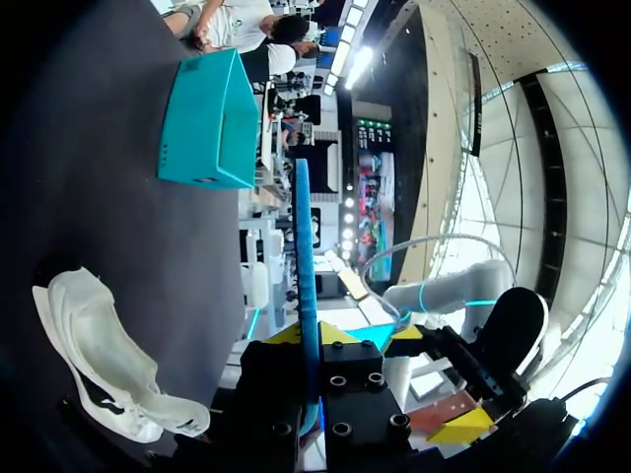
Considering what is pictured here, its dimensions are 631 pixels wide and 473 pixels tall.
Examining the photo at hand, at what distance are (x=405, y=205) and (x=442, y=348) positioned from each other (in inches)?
259.50

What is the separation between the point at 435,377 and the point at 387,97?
7819mm

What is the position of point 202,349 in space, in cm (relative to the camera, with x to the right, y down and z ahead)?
(-32.3, 31.4, 48.6)

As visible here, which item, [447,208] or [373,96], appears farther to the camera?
[373,96]

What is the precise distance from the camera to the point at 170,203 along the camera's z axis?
0.375m

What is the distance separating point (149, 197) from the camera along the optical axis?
297mm

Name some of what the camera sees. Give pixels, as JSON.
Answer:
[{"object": "insole", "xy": [305, 246]}, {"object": "shoe", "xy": [99, 354]}]

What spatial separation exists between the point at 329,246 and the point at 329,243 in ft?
0.324

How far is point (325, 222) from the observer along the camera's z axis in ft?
21.584

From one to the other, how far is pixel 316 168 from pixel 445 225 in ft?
13.643

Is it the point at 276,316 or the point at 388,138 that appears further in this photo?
the point at 388,138

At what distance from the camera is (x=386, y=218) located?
21.642 ft

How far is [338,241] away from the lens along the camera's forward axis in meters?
6.738

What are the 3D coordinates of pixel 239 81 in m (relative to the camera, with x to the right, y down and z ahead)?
(-0.202, -0.436, 0.417)

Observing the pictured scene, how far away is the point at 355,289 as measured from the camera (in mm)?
5708

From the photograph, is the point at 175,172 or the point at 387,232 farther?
the point at 387,232

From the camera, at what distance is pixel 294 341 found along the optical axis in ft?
0.299

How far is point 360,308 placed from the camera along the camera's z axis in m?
5.083
